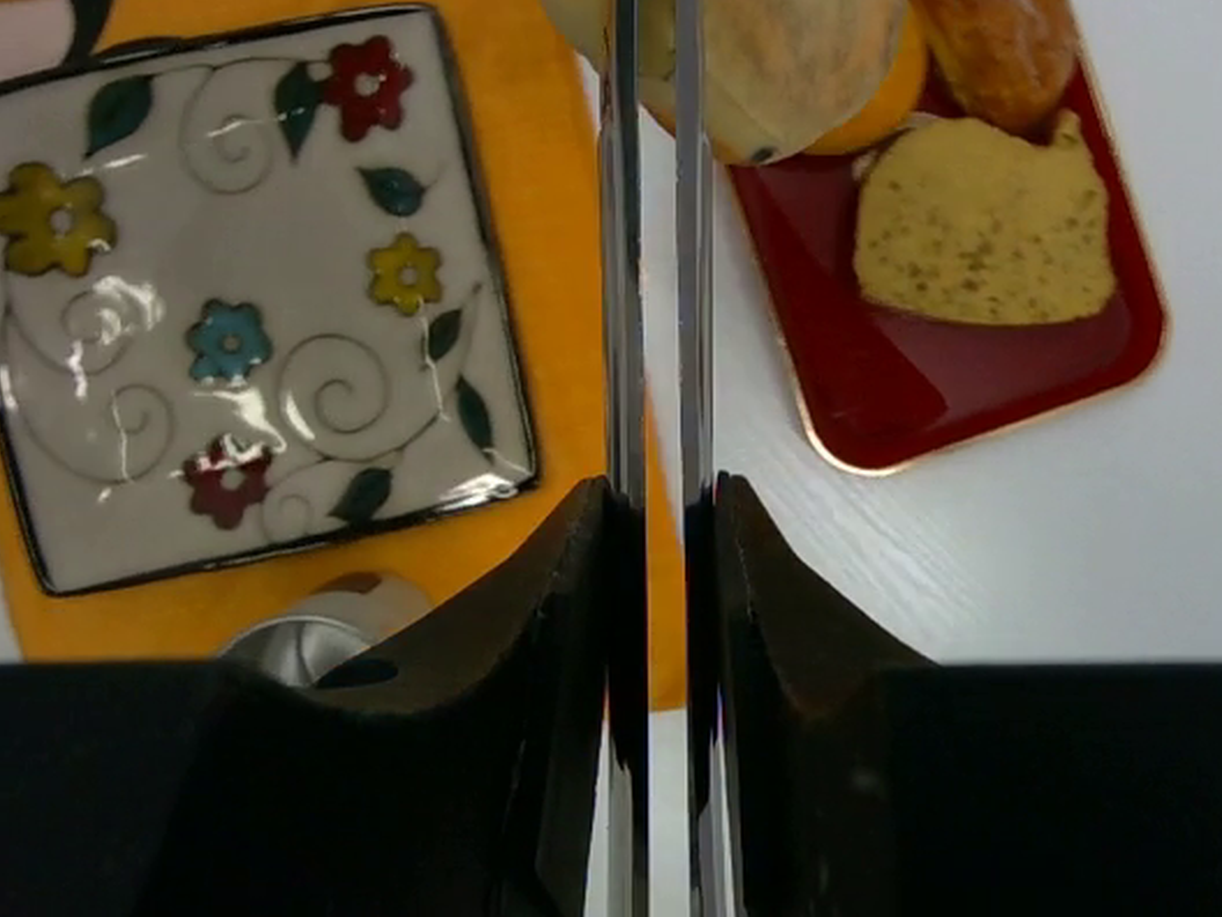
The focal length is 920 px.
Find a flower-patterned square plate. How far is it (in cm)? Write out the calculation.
Location: (239, 309)
Opposite edges: (182, 43), (290, 551)
Size in pixels = √((290 - 182)² + (551 - 43)²) = 519 px
Real size ≈ 21.3 cm
Depth = focal length × real size / size in pixels = 920 × 21.3 / 519 = 37.8 cm
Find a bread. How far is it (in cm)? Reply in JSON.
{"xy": [1000, 26], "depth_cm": 37.4}
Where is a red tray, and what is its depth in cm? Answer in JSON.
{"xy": [896, 390], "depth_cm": 39.9}
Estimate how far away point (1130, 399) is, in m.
0.41
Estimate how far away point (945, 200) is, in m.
0.38
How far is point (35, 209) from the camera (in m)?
0.38
